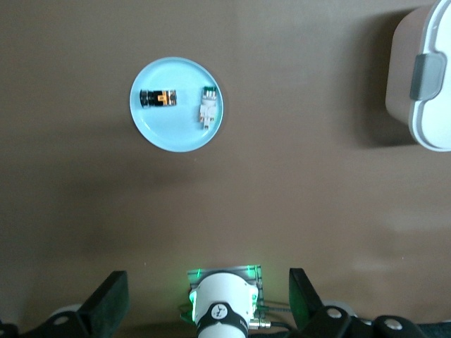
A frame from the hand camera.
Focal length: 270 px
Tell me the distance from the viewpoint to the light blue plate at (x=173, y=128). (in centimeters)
56.9
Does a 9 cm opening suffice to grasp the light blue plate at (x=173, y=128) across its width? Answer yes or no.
no
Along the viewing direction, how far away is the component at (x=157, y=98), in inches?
20.8
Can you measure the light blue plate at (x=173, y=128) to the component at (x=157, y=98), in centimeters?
7.0
